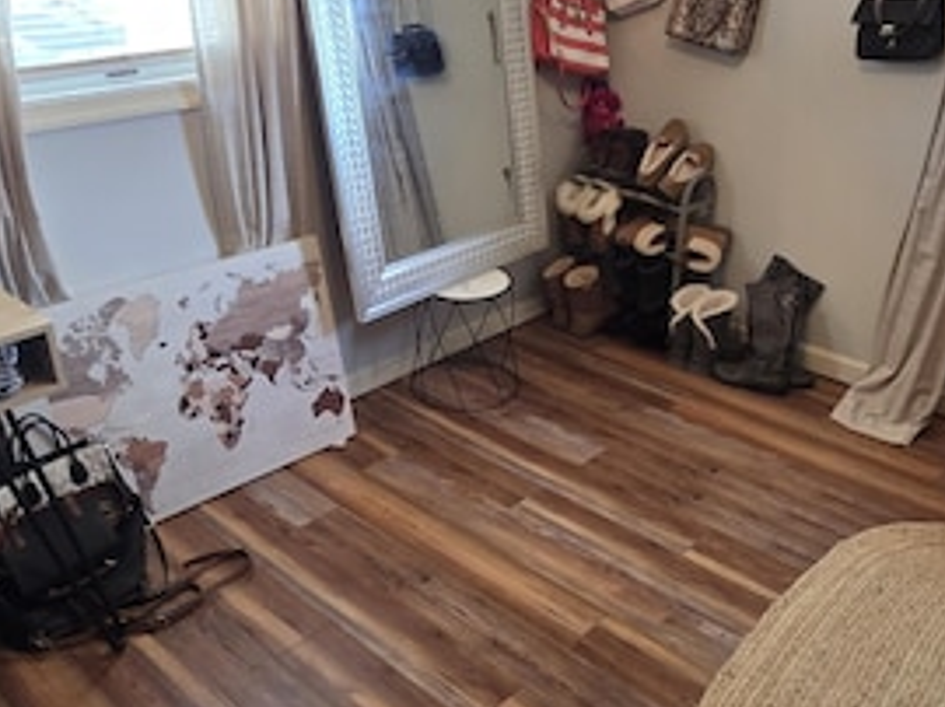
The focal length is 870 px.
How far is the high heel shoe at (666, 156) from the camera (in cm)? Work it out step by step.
Edge pixels: (685, 122), (637, 182)
Physical span across the line of sight ≈ 27.8 cm
Apparent span = √((685 - 637)² + (182 - 122)²) = 77 px
Depth = focal length · physical span / apparent span = 870 · 27.8 / 77 = 314.1 cm
